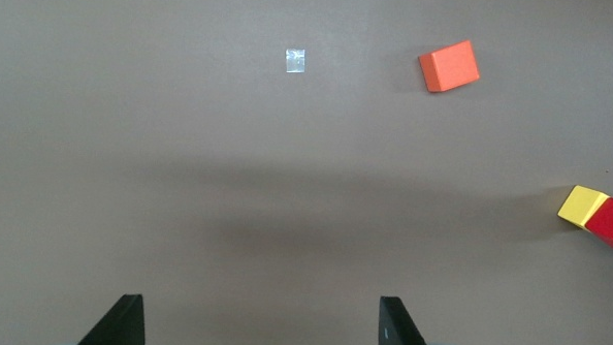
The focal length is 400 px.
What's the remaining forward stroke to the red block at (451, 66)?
33.4 cm
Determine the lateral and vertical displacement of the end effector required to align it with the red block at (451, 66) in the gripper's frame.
20.9 cm to the right, then 14.0 cm up
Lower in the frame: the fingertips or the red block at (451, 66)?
the fingertips
